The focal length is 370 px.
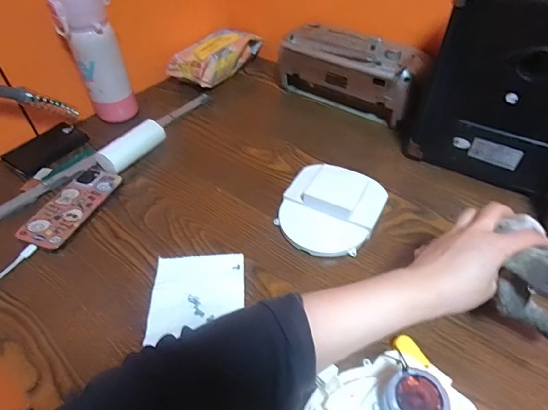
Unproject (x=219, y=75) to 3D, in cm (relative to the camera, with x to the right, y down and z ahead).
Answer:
(-10.5, -24.8, 70.3)

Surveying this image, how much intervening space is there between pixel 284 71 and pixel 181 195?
31.8 cm

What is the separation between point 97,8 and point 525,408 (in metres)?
0.692

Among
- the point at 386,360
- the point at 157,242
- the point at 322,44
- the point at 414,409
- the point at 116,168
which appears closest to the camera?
the point at 414,409

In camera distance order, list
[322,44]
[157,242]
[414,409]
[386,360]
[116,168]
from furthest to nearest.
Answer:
[322,44], [116,168], [157,242], [386,360], [414,409]

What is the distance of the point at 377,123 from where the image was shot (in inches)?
25.04

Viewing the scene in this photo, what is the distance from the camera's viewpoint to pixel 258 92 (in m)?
0.711

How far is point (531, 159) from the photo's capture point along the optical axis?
0.470m

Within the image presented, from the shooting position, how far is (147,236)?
47.4cm

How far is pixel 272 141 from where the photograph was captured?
2.022 feet

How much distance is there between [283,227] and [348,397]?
8.64 inches

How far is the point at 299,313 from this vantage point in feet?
0.835

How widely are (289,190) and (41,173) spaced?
39.0 centimetres

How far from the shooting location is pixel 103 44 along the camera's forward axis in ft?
1.761

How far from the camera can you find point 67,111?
1.875 feet

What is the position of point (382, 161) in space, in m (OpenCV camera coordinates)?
(0.172, -0.070, 0.584)

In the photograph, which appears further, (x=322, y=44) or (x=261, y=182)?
(x=322, y=44)

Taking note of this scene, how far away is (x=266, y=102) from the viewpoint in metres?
0.691

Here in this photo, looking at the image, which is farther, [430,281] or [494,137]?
[494,137]

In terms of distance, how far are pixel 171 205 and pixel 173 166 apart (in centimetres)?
8.9

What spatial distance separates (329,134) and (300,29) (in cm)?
19.5

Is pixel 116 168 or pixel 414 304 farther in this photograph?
pixel 116 168

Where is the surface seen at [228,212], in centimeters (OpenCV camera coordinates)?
(-6.2, 1.0, 50.5)
